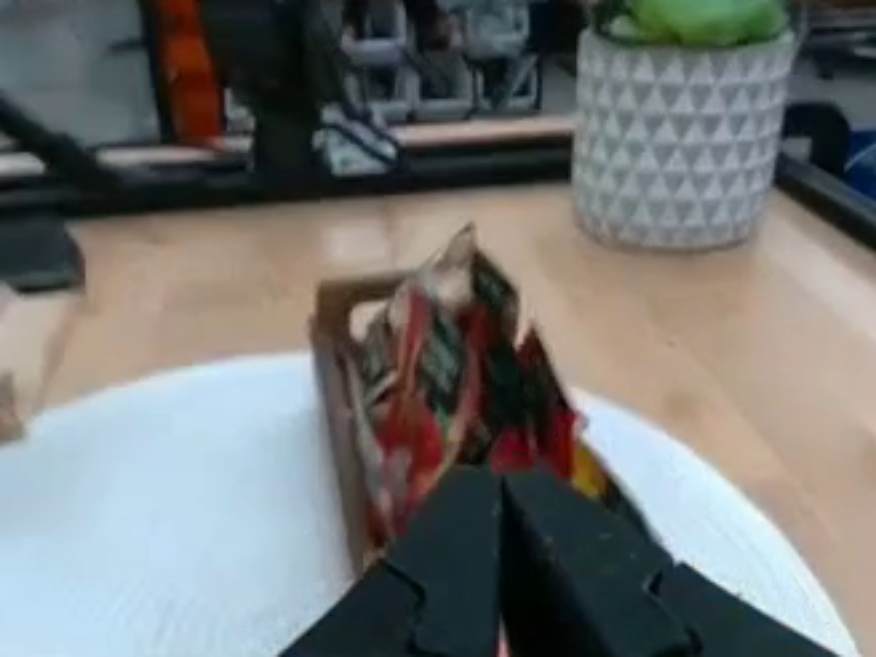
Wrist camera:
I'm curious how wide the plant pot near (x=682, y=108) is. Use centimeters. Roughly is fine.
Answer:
13 cm
